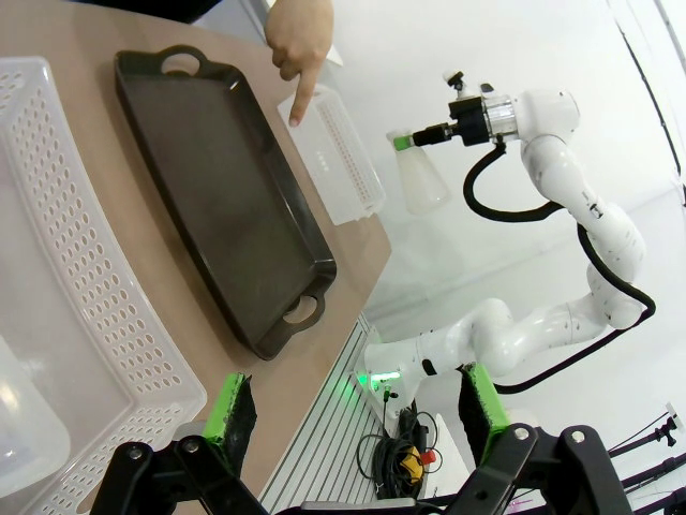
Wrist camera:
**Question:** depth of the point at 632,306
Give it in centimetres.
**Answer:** Roughly 66.5 centimetres.

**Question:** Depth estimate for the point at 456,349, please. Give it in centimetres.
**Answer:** Roughly 93.5 centimetres.

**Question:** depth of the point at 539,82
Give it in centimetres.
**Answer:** Roughly 130.0 centimetres.

